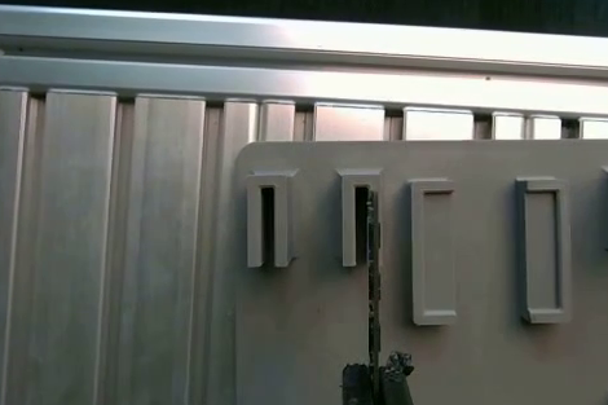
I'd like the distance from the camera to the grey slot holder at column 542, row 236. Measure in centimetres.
20.9 centimetres
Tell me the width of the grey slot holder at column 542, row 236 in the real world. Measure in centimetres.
2.0 centimetres
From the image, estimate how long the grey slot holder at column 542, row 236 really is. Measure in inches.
2.3 inches
